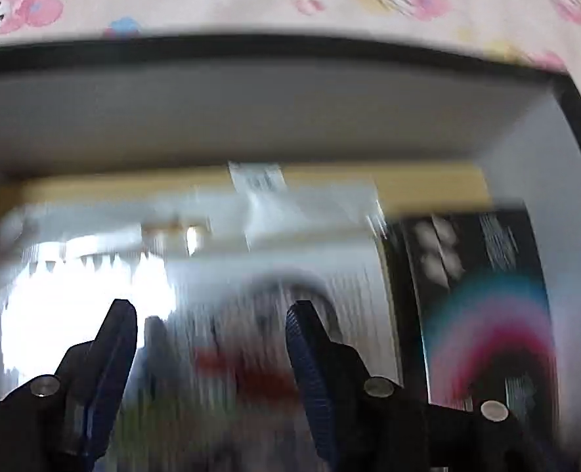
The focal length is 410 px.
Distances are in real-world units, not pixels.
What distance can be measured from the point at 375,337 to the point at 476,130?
12.7cm

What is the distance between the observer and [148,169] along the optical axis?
178 mm

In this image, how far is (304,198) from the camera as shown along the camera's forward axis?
0.600 ft

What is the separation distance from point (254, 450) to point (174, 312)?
63mm

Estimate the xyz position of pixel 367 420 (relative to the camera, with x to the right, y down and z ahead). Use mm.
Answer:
(17, 38, 76)

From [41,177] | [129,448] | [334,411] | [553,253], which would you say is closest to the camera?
[334,411]

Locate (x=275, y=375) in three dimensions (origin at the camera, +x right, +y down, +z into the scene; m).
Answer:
(-0.004, 0.054, 0.150)

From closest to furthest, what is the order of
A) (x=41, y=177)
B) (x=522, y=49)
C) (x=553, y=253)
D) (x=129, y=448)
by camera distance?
1. (x=129, y=448)
2. (x=41, y=177)
3. (x=553, y=253)
4. (x=522, y=49)

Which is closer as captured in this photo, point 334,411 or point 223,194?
point 334,411

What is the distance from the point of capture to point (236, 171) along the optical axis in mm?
185

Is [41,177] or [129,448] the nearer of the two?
[129,448]

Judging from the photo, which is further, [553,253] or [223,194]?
[553,253]

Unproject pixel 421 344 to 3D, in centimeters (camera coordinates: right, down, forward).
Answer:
(6.0, 4.8, 17.0)

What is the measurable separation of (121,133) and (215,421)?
0.398 feet

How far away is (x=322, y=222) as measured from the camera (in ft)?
0.59

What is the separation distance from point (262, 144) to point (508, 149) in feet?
0.52

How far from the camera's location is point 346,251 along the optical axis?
175mm

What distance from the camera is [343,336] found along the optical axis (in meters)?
0.16

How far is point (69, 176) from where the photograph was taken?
166 millimetres

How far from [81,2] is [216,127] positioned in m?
0.16

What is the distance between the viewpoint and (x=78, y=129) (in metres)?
0.14

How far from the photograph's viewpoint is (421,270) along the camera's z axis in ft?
0.59

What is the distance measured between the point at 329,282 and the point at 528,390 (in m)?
0.14
